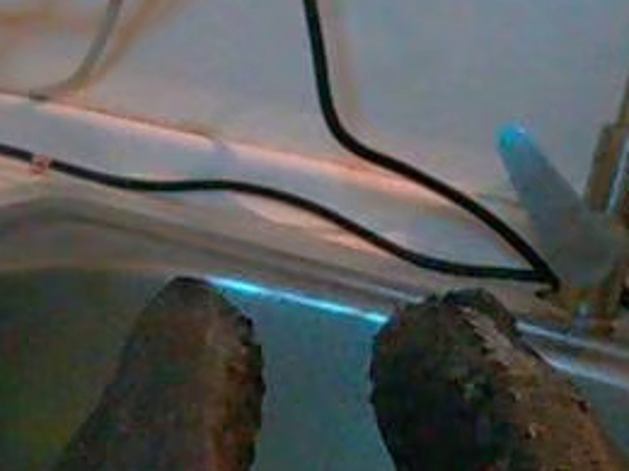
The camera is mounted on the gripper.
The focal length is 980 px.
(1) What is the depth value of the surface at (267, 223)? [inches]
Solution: That's 19.7 inches.
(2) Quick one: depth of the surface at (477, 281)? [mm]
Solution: 469 millimetres.
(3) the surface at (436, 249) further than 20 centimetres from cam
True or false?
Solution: True.
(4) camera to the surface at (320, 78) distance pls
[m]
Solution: Somewhere near 0.427 metres.
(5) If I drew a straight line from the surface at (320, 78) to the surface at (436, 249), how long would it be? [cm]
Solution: approx 10.9 centimetres
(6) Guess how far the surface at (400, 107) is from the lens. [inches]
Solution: It's about 19.1 inches away.
